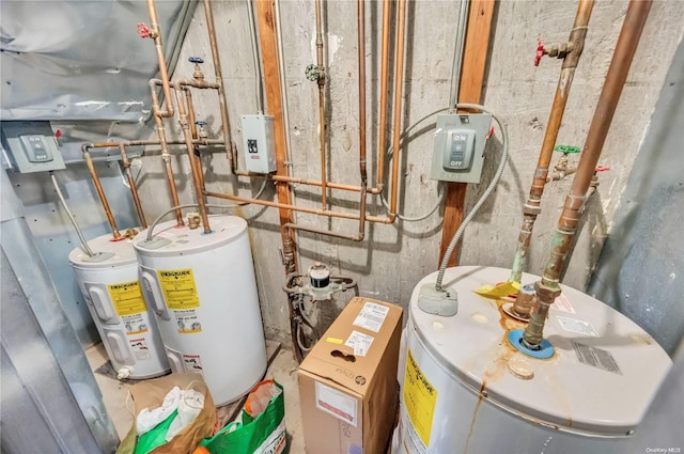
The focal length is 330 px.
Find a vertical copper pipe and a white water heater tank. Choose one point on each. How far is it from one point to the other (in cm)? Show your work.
Vertical copper pipe: at (166, 153), depth ≈ 134.3 cm
White water heater tank: at (206, 301), depth ≈ 130.0 cm
Difference in the image plane ≈ 63.2 cm
Depth difference = 134.3 - 130.0 = 4.3 cm
Distance = √(difference in the image plane² + depth difference²) = √(63.2² + 4.3²) = 63.3 cm
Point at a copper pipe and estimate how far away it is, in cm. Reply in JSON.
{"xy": [298, 208], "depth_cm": 141.6}
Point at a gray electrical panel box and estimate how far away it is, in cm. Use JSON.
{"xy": [460, 146], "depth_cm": 109.6}
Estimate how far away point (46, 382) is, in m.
0.85
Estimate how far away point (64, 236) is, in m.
1.71
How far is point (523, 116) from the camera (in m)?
1.10
